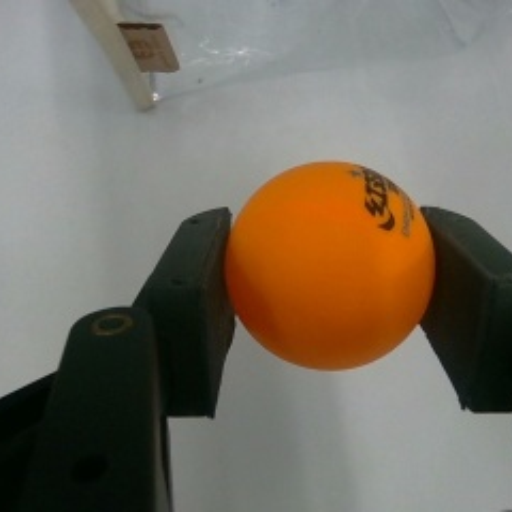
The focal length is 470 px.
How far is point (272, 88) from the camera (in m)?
0.233
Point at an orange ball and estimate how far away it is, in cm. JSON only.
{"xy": [327, 269], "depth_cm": 8.4}
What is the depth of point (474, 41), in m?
0.229
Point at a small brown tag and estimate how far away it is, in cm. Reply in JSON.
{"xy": [146, 37], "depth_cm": 18.3}
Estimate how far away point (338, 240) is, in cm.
8.4
